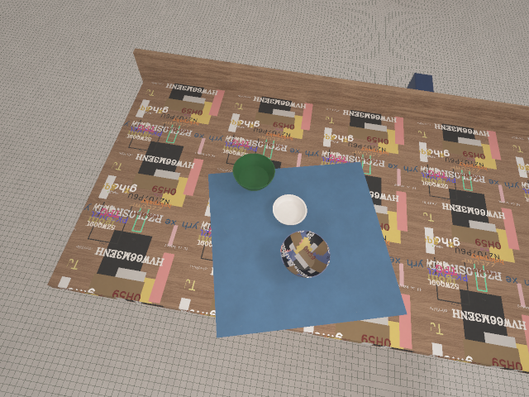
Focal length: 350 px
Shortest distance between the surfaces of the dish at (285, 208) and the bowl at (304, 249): 3.7cm
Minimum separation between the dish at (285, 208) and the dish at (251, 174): 4.4cm
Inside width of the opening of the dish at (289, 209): 8.4cm
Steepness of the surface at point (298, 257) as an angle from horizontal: 0 deg
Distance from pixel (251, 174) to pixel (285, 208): 14.3cm
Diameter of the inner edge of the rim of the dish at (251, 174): 11.4cm
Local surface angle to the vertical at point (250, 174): 90 deg
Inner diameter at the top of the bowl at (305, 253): 11.8cm
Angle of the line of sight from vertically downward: 29 deg
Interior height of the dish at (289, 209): 1.5cm
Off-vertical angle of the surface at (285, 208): 90 deg
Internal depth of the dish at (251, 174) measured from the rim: 3.9cm
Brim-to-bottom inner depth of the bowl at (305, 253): 4.0cm
